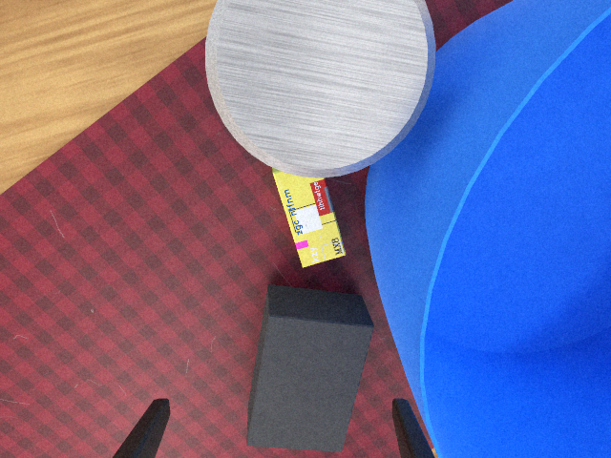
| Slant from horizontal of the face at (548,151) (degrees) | 0 |
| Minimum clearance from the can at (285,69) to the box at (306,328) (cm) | 9 |
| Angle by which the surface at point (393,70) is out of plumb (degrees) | 90 |
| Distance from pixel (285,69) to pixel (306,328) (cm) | 16 |
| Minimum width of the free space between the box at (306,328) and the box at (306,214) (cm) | 2 |
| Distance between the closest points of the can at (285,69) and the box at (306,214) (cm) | 1 |
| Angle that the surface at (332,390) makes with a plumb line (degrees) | 90 |
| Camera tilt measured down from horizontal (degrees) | 69 |
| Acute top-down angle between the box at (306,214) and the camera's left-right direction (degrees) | 74 |
